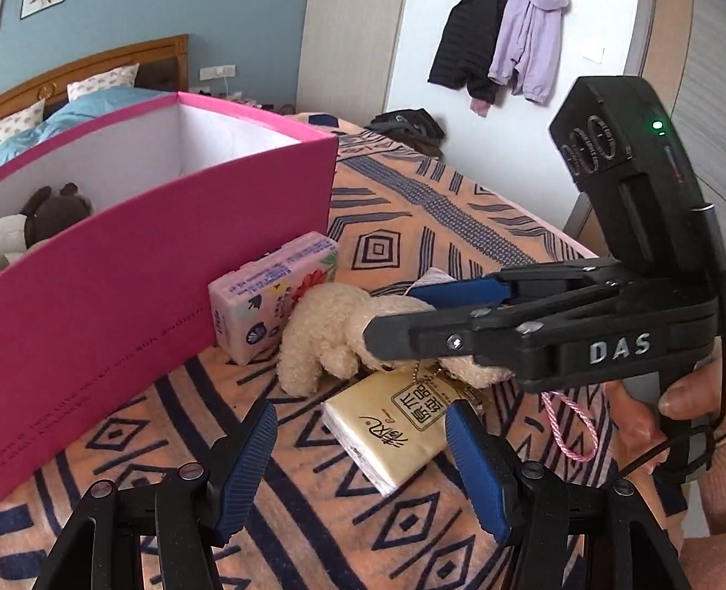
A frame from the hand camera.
1. How far from the camera would you say the surface at (564, 289) is? (Unit: cm)
about 15.1 cm
2. How far from the camera would you say the surface at (364, 307) is? (Unit: cm)
about 15.8 cm
3. How far from the camera would you say the surface at (263, 541) is? (Unit: cm)
about 11.2 cm
4. How far from the camera would you say the surface at (387, 365) is? (Unit: cm)
about 15.5 cm
5. How far from the camera would you say the surface at (492, 439) is? (Unit: cm)
about 8.5 cm
6. How far from the camera would you say the surface at (165, 197) is? (Unit: cm)
about 11.4 cm
